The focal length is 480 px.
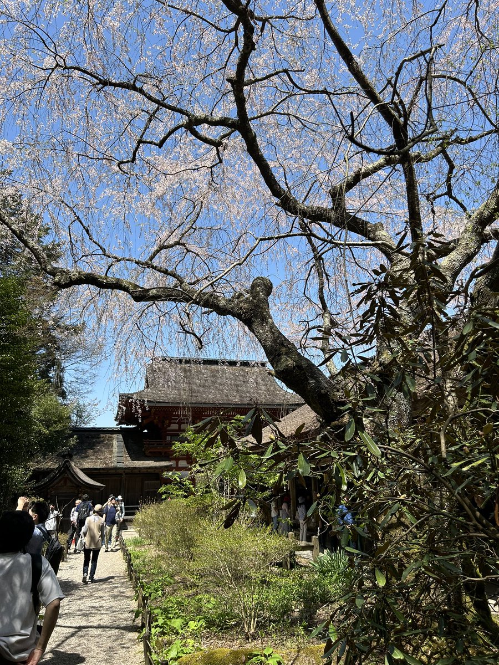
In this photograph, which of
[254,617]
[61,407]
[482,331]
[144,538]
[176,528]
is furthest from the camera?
[61,407]

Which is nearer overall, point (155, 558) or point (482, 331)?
point (482, 331)

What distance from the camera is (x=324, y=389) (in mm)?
4066

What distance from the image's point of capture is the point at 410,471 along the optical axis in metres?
2.38

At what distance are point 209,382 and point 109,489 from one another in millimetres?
5740

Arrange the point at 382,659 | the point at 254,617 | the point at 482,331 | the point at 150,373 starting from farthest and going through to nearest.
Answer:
the point at 150,373
the point at 254,617
the point at 382,659
the point at 482,331

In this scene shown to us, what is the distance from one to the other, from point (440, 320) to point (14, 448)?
7.52 meters

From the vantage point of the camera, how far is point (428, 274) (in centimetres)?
216

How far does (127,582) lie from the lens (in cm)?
891

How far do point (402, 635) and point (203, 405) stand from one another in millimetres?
12732

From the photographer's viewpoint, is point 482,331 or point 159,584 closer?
point 482,331

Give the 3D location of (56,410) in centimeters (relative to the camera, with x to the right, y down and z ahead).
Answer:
(-699, 282, 1745)

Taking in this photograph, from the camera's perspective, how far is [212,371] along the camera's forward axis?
70.3 feet

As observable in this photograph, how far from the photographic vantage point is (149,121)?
529 centimetres

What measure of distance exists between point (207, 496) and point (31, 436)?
3657mm

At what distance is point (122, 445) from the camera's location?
783 inches

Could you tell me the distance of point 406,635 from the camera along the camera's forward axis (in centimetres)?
181

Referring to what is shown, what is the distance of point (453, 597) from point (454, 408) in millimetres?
975

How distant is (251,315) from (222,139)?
2.26m

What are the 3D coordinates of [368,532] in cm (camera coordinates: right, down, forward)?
(60, 101, 242)

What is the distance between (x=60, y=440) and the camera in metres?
17.9

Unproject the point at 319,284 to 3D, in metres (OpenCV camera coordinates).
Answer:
(0.72, -0.49, 4.97)

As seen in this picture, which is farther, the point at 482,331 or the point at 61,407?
the point at 61,407
